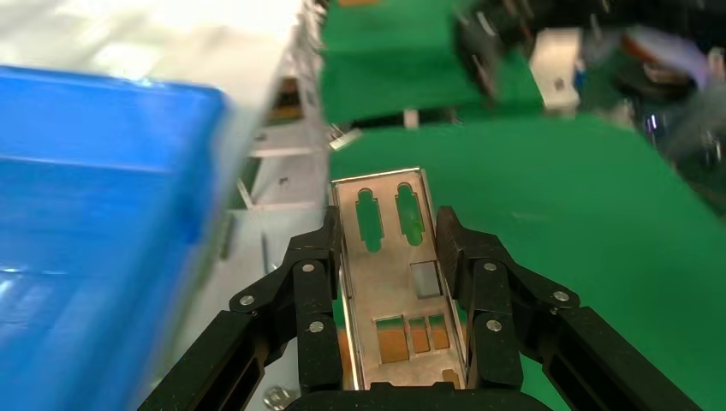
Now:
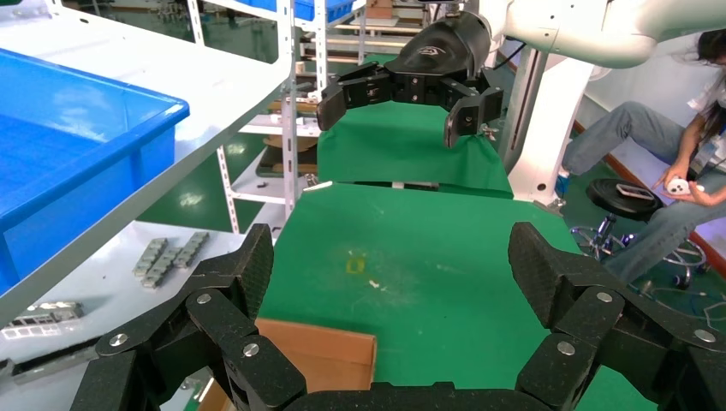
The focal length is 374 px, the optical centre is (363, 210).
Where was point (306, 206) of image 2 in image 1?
[341, 168]
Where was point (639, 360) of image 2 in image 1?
on the gripper
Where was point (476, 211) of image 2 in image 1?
[536, 138]
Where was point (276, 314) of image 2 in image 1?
hidden
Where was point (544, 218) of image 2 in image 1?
[615, 134]
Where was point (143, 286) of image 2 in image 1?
hidden
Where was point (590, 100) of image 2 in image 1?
out of view
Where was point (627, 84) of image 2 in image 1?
out of view
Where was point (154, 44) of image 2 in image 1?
out of view
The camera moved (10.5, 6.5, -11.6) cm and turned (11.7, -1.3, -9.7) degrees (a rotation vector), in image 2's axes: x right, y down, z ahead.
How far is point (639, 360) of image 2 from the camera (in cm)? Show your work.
In image 1: it moves with the camera, so can't triangulate
Estimated depth ≈ 9.8 cm
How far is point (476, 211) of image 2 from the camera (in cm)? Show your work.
In image 1: (536, 138)
Lens distortion: small
Without the rotation = (536, 138) rotated by (-11.7, 1.3, 9.7) degrees = (548, 245)
Parallax in x = 548 - 476 = 72 px
Pixels from centre = 548 - 363 = 185 px
Depth = (focal length × move right - pixels from centre × move ahead) / parallax = (374 × 10.5 - 185 × (-11.6)) / 72 = (3927 - (-2146)) / 72 = 6073 / 72 = 84.3 cm
